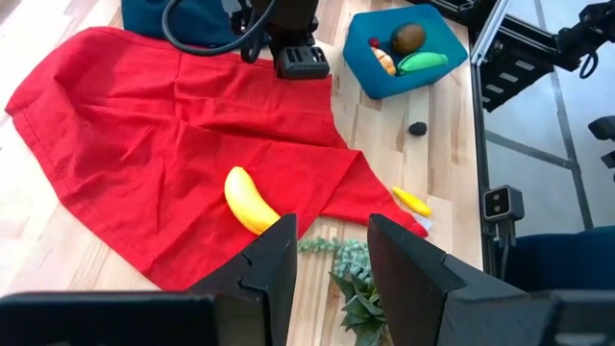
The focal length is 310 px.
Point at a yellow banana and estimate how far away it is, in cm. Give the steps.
Position in the image: (410, 201)
Opposite edges: (392, 189), (430, 214)
Apparent size = √((430 − 392)² + (214 − 189)²) = 45 px
Real size ≈ 6.4 cm
Distance from the camera = focal length × real size / apparent size = 310 × 6.4 / 45 = 44.1 cm
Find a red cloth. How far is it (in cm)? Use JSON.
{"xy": [141, 116], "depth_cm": 37.1}
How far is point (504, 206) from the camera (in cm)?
44.0
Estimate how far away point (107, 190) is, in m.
0.34
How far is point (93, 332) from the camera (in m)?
0.04
